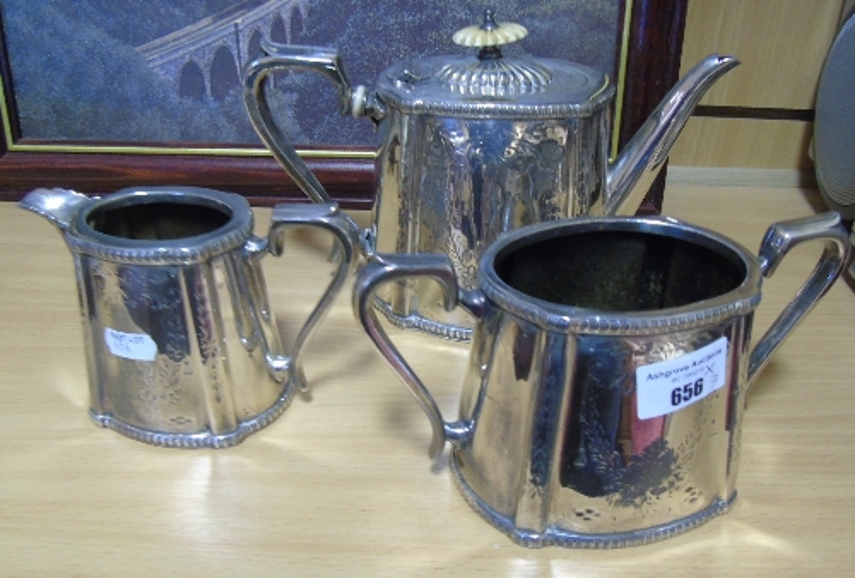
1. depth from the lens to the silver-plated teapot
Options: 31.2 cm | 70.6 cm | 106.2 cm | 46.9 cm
70.6 cm
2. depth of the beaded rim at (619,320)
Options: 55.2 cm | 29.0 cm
55.2 cm
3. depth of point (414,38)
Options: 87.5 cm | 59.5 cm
87.5 cm
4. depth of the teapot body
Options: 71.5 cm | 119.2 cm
71.5 cm
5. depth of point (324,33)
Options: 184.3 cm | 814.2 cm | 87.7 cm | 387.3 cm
87.7 cm
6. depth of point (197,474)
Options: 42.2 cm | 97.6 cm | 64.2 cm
64.2 cm
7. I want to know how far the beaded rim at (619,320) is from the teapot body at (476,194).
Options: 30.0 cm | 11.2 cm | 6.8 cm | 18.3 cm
18.3 cm
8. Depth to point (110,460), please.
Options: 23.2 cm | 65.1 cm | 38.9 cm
65.1 cm
